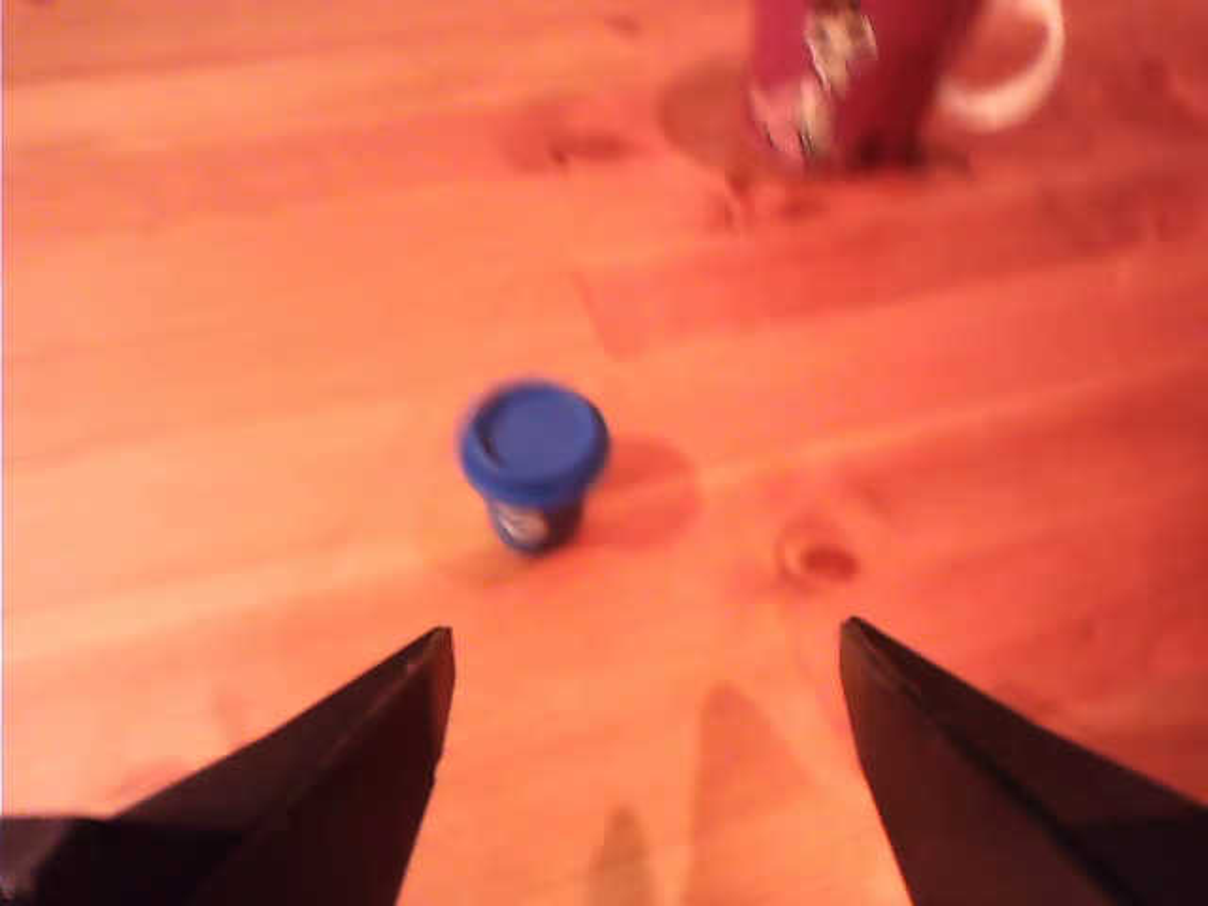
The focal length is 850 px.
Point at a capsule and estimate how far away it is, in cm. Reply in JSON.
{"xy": [533, 459], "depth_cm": 19.7}
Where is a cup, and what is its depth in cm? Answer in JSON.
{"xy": [857, 78], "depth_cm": 28.8}
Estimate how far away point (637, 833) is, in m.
0.19
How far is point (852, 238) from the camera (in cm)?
30.7
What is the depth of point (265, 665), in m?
0.21
